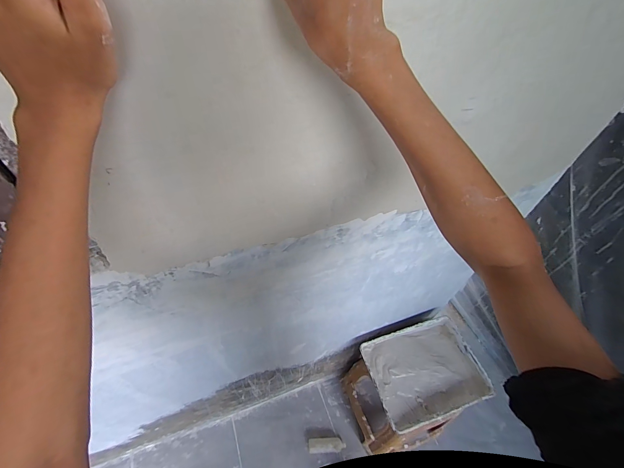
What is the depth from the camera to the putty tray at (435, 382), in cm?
100.8
